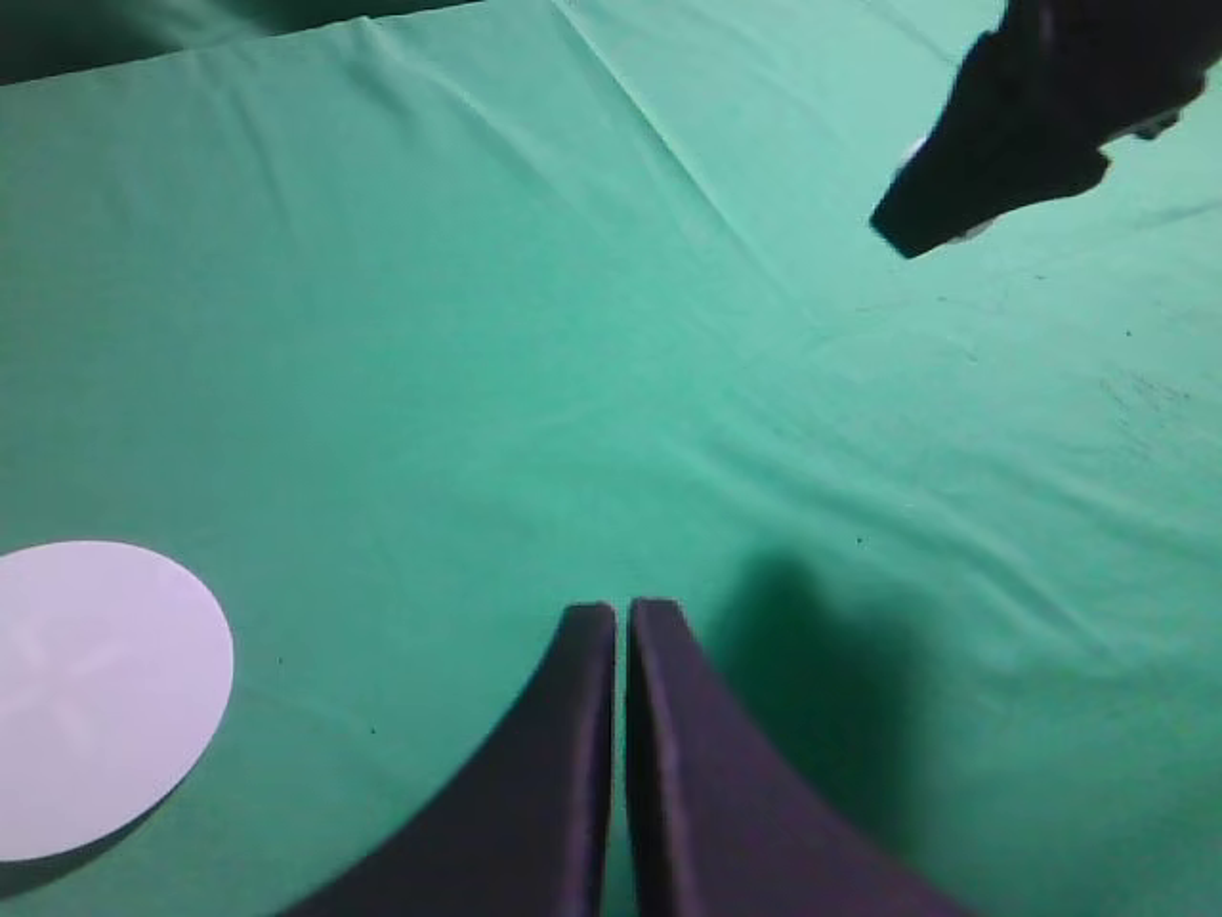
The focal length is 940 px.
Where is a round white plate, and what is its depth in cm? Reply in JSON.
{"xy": [117, 640], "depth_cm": 34.6}
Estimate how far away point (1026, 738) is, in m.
0.348
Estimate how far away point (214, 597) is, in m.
0.364
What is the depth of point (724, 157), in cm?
55.5
